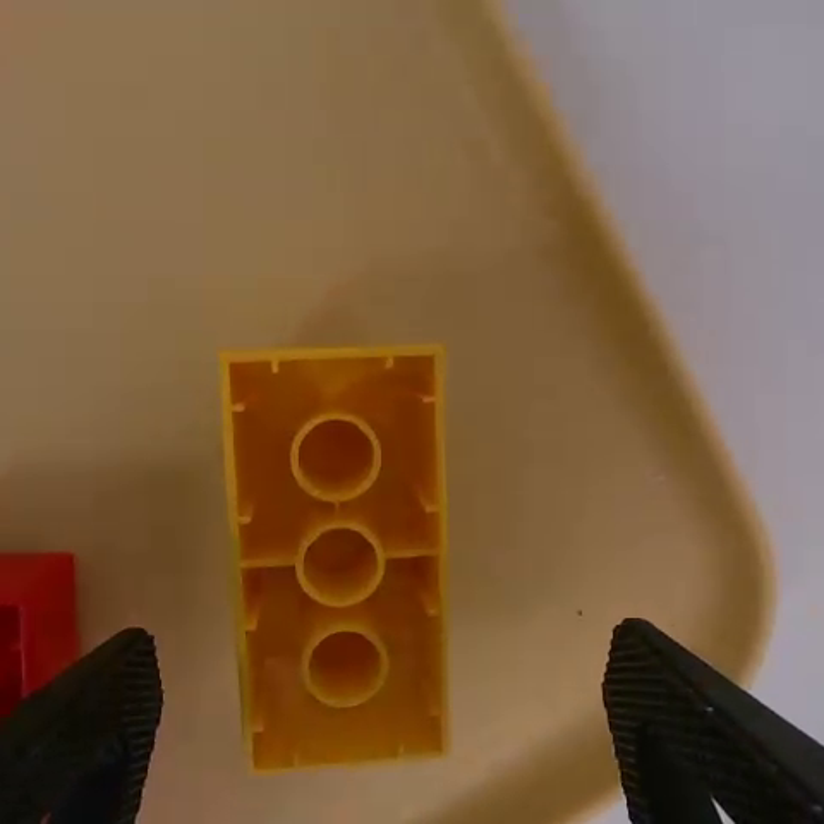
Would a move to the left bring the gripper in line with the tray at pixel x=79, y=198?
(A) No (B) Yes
(B)
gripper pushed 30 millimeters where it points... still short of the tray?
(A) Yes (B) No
(A)
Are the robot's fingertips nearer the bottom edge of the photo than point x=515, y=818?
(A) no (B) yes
(A)
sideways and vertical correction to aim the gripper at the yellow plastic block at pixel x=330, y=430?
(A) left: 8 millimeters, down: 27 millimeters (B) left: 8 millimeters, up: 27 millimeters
(B)
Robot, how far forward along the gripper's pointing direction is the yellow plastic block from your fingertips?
20 millimeters
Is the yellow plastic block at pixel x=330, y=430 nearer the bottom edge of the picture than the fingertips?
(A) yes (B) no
(B)
